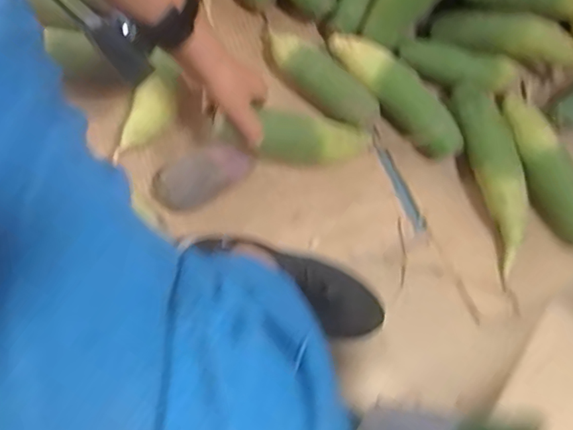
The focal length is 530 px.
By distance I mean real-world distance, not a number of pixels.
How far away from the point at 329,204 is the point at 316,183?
0.101 feet

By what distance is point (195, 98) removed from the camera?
717mm

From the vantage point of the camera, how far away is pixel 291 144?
2.106ft

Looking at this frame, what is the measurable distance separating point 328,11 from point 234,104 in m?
0.28

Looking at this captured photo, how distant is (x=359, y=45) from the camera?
691 millimetres

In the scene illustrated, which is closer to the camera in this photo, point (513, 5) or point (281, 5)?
point (513, 5)

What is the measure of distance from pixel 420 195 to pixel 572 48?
271 mm

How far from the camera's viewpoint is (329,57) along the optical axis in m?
0.69

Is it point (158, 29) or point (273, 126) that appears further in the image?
point (273, 126)

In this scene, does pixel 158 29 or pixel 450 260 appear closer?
pixel 158 29

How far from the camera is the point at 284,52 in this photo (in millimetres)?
701

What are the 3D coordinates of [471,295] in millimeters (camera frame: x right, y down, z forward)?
(221, 97, 645)

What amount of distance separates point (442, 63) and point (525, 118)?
0.13 metres

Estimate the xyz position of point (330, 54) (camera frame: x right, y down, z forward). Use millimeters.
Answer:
(58, -214, 701)

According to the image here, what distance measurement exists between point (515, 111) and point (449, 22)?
15.0 centimetres

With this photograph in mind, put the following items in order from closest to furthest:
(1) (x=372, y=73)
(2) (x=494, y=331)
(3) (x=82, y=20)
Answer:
(3) (x=82, y=20)
(2) (x=494, y=331)
(1) (x=372, y=73)

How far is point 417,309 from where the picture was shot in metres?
0.64

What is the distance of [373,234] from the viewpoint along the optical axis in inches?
26.19

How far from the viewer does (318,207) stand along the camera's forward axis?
2.208 feet

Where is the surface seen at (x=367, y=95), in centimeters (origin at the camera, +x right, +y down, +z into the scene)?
(10.4, -15.5, 68.2)

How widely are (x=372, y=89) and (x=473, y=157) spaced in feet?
0.51

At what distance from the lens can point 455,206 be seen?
2.257 ft

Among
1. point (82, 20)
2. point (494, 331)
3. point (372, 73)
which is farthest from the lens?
point (372, 73)
